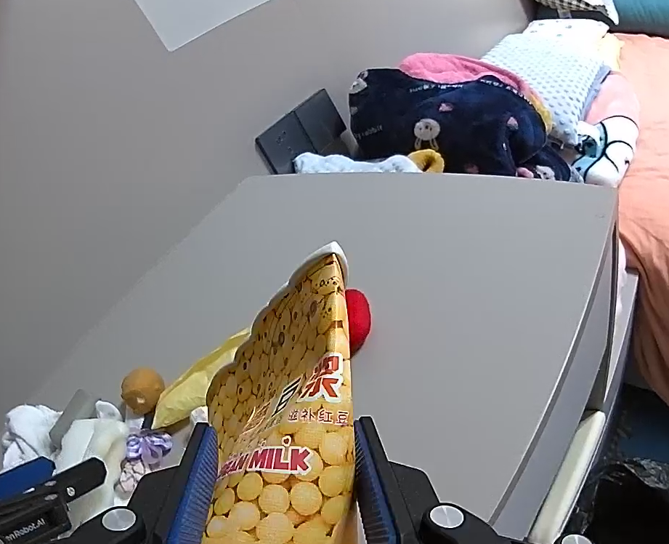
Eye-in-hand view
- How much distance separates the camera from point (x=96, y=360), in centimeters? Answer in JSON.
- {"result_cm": 43.6}
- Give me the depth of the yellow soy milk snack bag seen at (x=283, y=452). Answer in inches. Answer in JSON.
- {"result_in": 3.9}
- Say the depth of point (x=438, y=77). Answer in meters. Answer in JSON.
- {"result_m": 0.646}
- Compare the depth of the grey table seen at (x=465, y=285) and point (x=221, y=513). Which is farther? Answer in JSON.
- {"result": "grey table seen at (x=465, y=285)"}
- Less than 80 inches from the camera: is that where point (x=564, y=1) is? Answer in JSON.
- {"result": true}
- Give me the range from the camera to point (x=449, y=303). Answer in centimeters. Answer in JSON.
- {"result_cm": 29.8}
